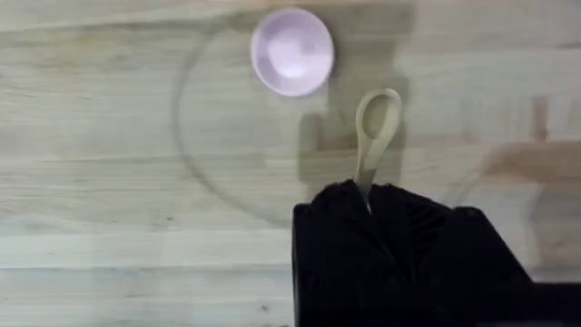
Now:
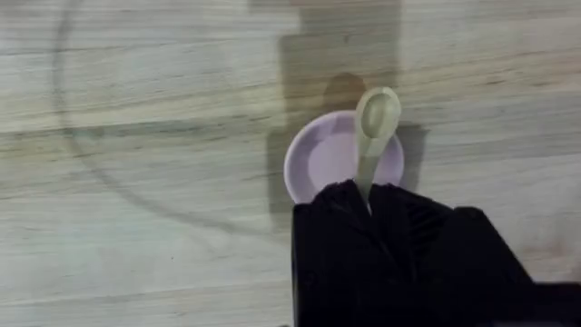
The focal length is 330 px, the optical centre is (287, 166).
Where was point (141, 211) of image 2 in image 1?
[160, 87]
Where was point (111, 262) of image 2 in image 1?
[138, 127]
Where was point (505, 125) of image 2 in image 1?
[409, 30]
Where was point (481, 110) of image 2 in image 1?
[391, 17]
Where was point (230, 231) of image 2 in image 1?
[219, 107]
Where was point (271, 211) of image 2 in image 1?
[247, 92]
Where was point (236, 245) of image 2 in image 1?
[223, 119]
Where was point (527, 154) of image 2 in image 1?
[430, 53]
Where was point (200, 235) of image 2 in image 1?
[198, 109]
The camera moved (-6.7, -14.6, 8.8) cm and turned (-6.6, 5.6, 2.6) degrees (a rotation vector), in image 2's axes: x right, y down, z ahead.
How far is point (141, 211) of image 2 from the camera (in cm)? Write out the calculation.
Same point in image 1: (160, 87)
Lens distortion: small
Corrected for the turn = (160, 87) rotated by (6.6, -5.6, -2.6) degrees = (111, 48)
Disparity in y = 48 - 211 = -163 px
Pixels from centre = 48 - 166 = -118 px
Depth = (focal length * move down - pixels from centre * move ahead) / disparity = (330 * (-14.6) - (-118) * 8.8) / (-163) = (-4818 - (-1038.4)) / (-163) = -3779.6 / (-163) = 23.2 cm
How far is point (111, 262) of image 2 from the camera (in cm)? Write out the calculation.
Same point in image 1: (138, 127)
Lens distortion: small
Corrected for the turn = (138, 127) rotated by (6.6, -5.6, -2.6) degrees = (91, 93)
Disparity in y = 93 - 262 = -169 px
Pixels from centre = 93 - 166 = -73 px
Depth = (focal length * move down - pixels from centre * move ahead) / disparity = (330 * (-14.6) - (-73) * 8.8) / (-169) = (-4818 - (-642.4)) / (-169) = -4175.6 / (-169) = 24.7 cm
